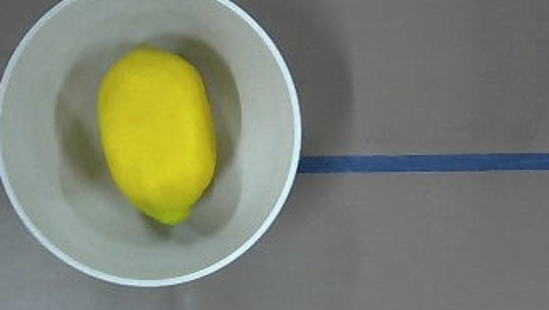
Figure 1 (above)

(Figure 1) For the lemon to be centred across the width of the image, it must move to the right.
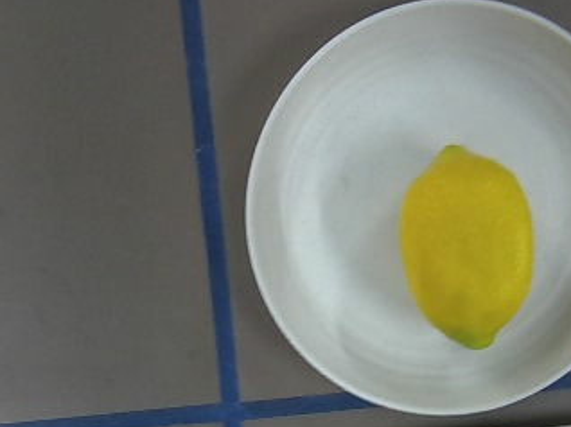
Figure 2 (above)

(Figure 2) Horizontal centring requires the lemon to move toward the left.
